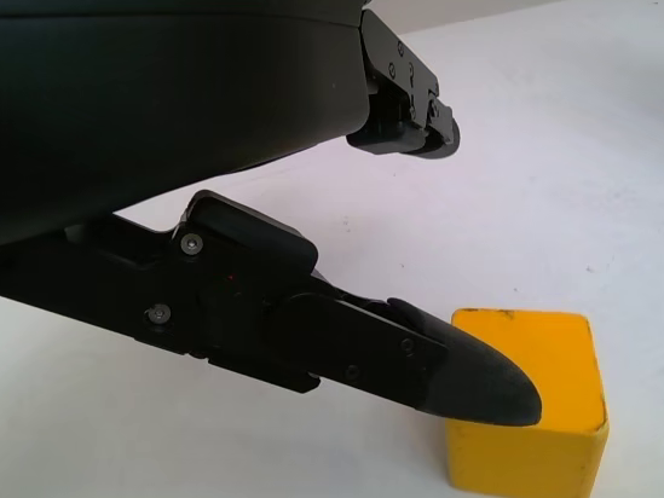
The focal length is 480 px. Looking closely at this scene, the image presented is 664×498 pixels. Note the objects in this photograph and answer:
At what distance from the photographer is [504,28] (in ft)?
1.508

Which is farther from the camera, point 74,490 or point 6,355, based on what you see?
point 6,355

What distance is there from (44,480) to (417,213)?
24.5 centimetres

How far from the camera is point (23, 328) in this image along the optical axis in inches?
11.90

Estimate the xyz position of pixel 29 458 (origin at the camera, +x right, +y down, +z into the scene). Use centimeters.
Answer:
(-14.9, 10.3, 23.4)

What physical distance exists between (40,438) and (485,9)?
0.545 metres

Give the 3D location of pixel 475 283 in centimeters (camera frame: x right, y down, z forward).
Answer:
(7.7, 1.8, 25.5)

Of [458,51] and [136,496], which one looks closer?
[136,496]

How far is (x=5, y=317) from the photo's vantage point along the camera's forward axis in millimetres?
313

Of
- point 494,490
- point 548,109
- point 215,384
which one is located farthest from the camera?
point 548,109

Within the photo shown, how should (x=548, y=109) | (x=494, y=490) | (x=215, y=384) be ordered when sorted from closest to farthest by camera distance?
(x=494, y=490) < (x=215, y=384) < (x=548, y=109)

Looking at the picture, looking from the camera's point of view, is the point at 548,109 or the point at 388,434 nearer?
the point at 388,434

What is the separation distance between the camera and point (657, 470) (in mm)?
177

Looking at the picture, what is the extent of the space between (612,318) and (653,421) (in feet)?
0.165

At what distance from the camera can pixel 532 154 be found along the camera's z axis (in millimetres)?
318

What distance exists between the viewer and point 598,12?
1.436 feet

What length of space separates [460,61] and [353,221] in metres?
0.223

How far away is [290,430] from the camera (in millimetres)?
216

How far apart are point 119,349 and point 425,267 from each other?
0.592 feet

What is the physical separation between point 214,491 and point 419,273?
0.487 feet

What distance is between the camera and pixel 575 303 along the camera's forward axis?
23.3 cm

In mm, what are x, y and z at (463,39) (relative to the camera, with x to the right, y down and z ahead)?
(131, -209, 463)

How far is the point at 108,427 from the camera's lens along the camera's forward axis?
0.778 ft
